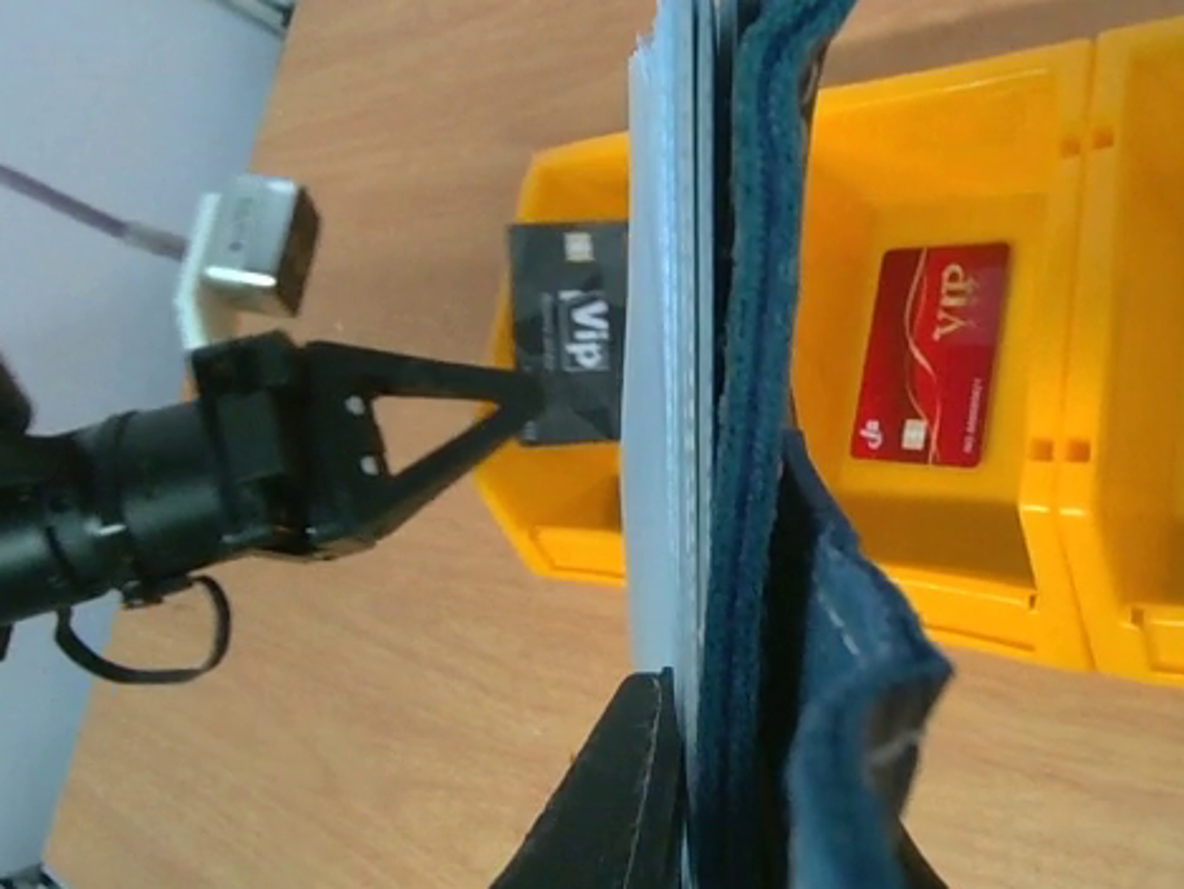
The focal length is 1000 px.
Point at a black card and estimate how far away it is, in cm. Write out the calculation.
Location: (569, 266)
Opposite edges: (566, 223), (566, 443)
Size in the image = 443 - 223 = 220 px
True size ≈ 8.2 cm
Depth = focal length · true size / size in the image = 1000 · 8.2 / 220 = 37.3 cm
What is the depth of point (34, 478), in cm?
29.8
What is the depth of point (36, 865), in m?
0.754
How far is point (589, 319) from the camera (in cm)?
37.0
